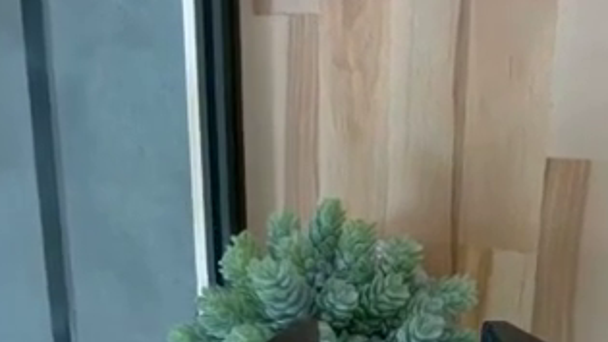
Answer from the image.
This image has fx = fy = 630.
**When you look at this picture and think about how far things are from the camera, which would you say is nearer, the small green plant at (340, 310) or point (97, 74)?**
the small green plant at (340, 310)

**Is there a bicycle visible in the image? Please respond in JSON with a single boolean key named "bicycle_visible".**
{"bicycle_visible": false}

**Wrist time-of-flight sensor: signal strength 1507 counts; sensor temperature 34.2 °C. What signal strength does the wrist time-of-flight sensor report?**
1507 counts

**How much further away from here is point (118, 57) than point (240, 35)?**
1111 mm

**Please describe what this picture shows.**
The picture shows a green succulent-like plant on a light wooden surface, beside a grey panelled area with black and white edging, with dark tips partly visible at the bottom edge.

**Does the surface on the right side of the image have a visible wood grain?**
Yes, it does.

**What's the distance to point (336, 184) from the camera position?**
380 mm

